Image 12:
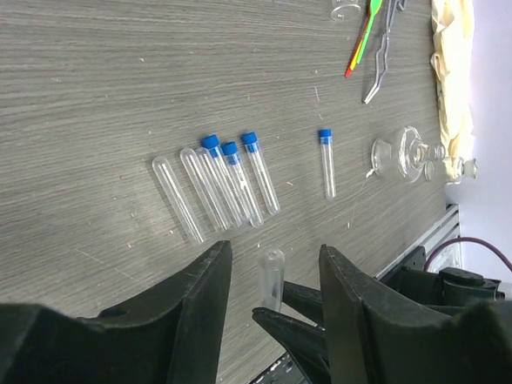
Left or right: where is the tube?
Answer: Left
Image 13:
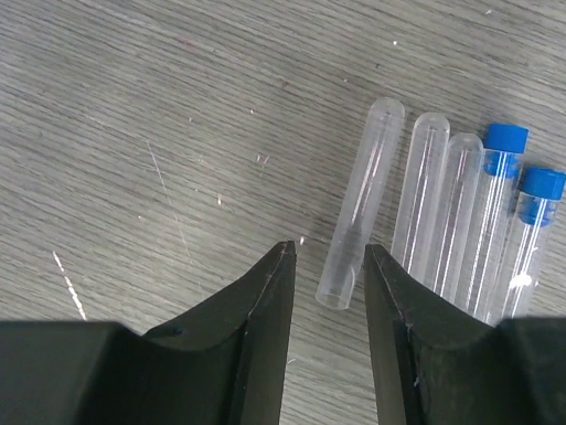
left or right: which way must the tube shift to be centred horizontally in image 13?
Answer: Left
